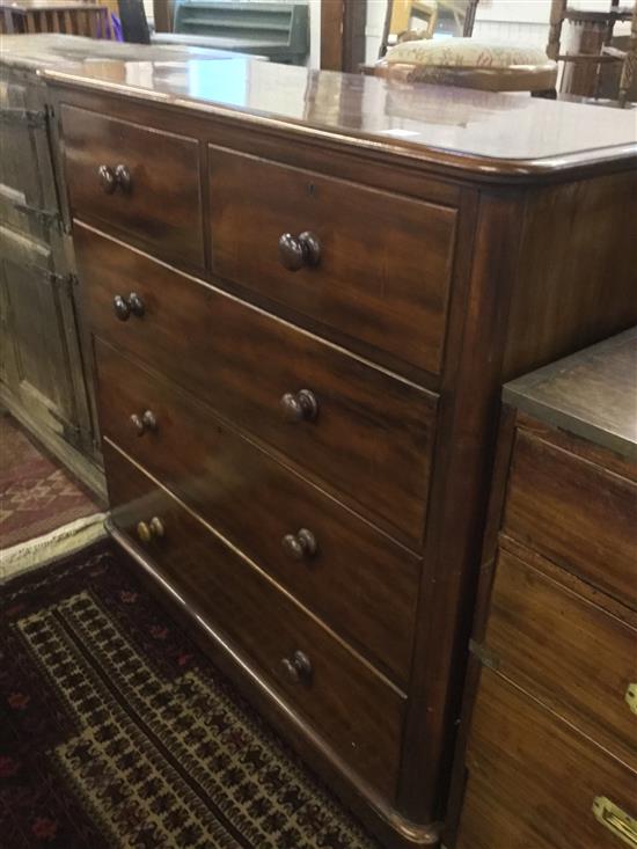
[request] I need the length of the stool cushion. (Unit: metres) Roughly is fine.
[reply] 0.4 metres
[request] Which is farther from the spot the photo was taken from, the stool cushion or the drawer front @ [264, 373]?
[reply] the stool cushion
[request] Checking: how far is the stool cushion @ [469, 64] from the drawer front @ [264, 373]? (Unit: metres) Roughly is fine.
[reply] 1.2 metres
